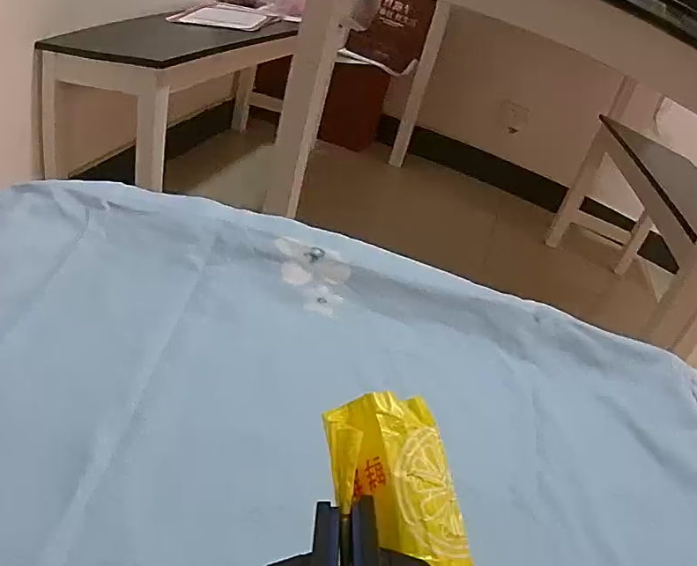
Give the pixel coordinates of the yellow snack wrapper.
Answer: (417,491)
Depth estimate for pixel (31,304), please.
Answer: 25.8 cm
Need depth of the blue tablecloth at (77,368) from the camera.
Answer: 23.7 cm
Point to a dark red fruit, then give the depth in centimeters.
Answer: This image doesn't seem to have a dark red fruit in it.
